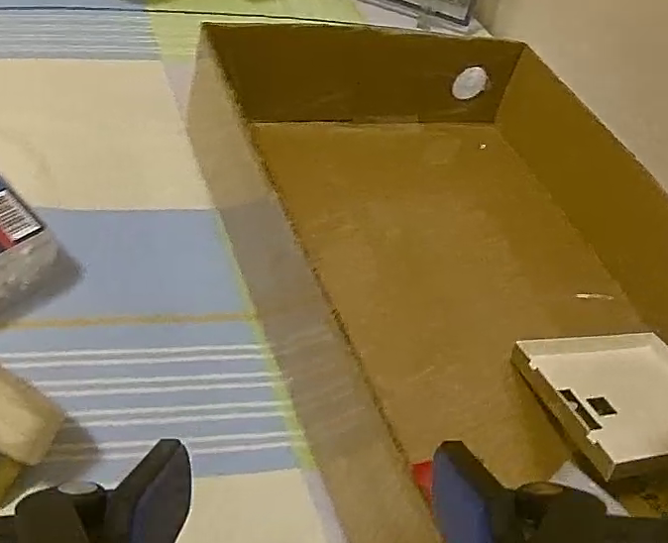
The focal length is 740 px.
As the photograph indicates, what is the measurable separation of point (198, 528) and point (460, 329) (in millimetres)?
156

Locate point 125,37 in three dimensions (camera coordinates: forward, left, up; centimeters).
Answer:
(46.0, 13.8, 15.6)

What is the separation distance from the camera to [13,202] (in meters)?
0.28

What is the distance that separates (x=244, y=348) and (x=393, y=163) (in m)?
0.17

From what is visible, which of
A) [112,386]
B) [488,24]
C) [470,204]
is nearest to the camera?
[112,386]

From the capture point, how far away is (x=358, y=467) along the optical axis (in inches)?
9.10

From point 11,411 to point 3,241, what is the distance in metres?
0.09

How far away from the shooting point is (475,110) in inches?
18.39

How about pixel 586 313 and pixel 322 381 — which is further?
pixel 586 313

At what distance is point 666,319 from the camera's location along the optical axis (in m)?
0.36

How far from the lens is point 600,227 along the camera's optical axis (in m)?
0.40

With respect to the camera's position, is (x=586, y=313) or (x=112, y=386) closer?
(x=112, y=386)

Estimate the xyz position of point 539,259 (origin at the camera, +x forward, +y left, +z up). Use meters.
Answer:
(0.392, -0.112, 0.007)

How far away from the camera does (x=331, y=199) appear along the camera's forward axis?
383 mm

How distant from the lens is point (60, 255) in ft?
1.03

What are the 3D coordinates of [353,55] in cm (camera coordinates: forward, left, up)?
(40.6, -1.1, 12.2)

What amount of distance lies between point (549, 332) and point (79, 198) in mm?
238

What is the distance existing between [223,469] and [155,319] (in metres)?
0.07

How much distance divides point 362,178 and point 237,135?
0.11 metres

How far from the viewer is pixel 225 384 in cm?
28.8

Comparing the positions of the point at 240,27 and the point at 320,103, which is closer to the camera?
the point at 240,27

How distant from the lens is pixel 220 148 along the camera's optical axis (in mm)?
334

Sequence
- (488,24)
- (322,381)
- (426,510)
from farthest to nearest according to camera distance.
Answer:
(488,24) > (322,381) > (426,510)
